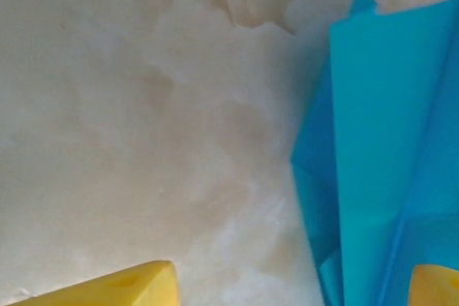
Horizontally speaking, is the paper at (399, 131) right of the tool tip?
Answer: Yes.
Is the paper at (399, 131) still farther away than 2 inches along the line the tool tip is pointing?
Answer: Yes.
